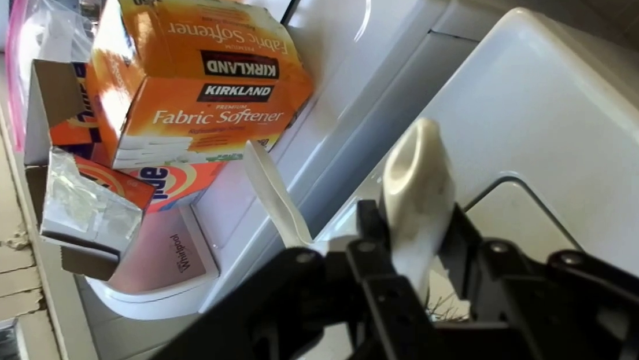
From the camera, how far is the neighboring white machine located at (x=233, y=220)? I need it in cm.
63.2cm.

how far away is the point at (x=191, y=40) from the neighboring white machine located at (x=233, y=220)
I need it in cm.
31.9cm.

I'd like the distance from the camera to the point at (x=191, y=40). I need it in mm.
370mm.

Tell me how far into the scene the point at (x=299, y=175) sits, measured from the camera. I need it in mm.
506mm.

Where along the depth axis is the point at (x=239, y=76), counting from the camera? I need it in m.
0.390m.

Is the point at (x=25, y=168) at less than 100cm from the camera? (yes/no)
Yes.

